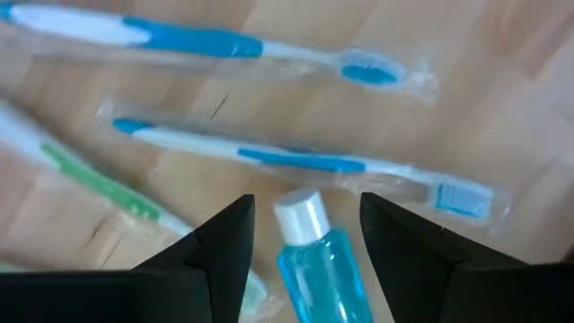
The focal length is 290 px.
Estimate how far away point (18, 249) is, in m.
0.15
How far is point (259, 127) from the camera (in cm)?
14.2
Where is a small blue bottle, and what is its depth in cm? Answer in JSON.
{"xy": [317, 266], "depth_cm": 12.8}
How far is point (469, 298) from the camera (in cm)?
5.5
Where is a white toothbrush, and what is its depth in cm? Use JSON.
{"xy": [99, 27], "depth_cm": 12.9}
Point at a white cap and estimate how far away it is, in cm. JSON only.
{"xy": [300, 209], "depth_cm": 12.1}
